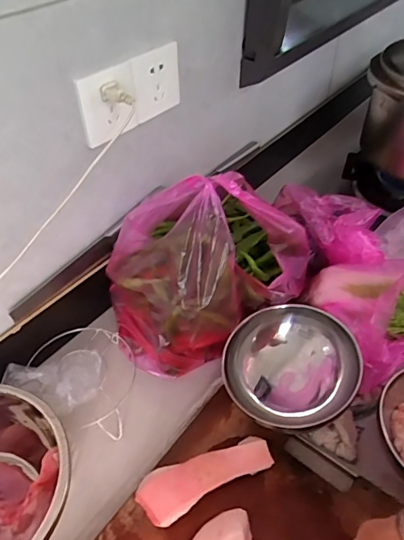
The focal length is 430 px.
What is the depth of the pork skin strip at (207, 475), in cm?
49.5
